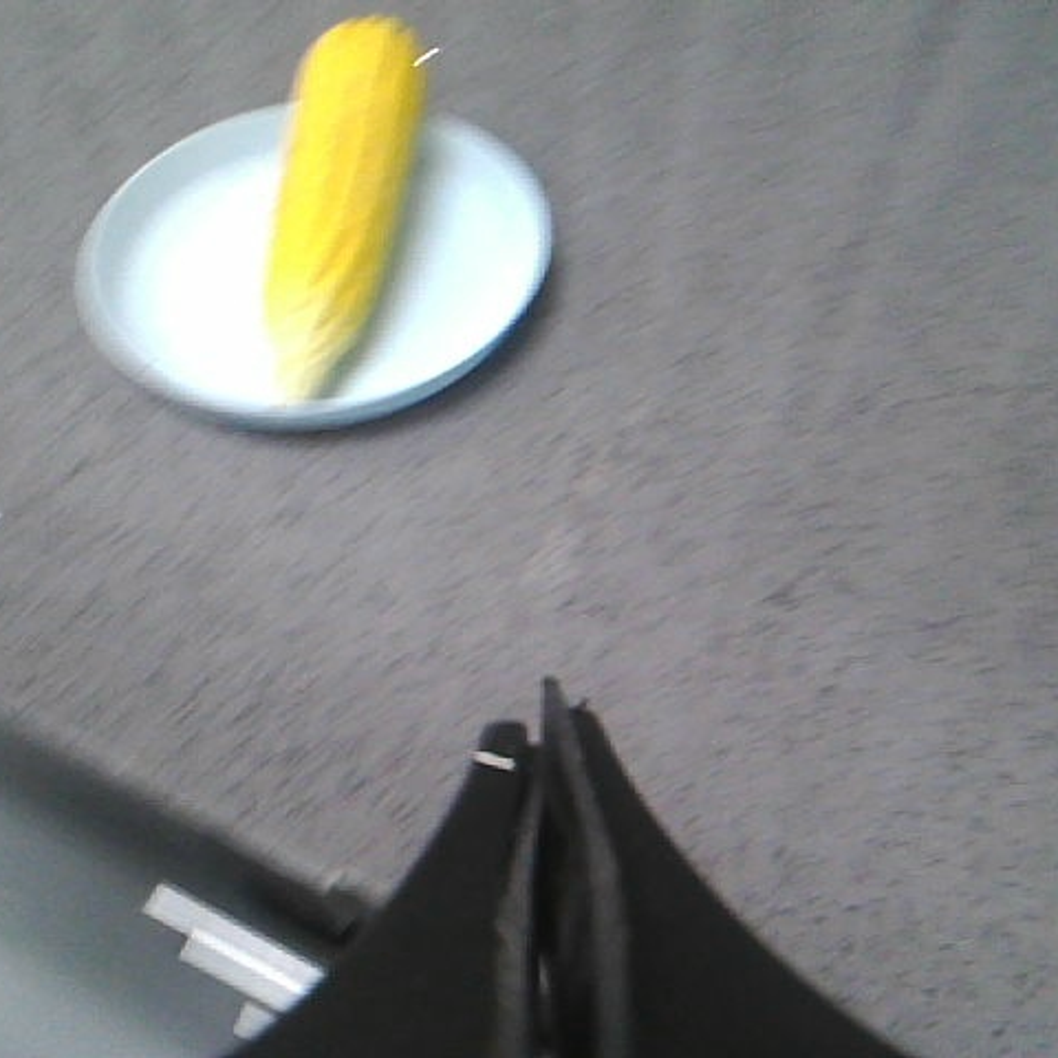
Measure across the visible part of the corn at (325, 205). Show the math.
Actual span: about 4.9 cm
Edges: (278, 197), (400, 218)
Span in the image = sqrt((400 - 278)^2 + (218 - 197)^2) = 124 px
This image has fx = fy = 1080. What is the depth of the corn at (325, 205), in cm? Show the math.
Depth = focal length * actual span / span in the image = 1080 * 4.9 / 124 = 42.7 cm
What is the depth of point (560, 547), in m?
0.38
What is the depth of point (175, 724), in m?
0.33
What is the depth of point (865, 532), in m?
0.38
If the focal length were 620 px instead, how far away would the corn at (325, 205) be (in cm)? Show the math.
Depth = focal length * actual span / span in the image = 620 * 4.9 / 124 = 24.5 cm
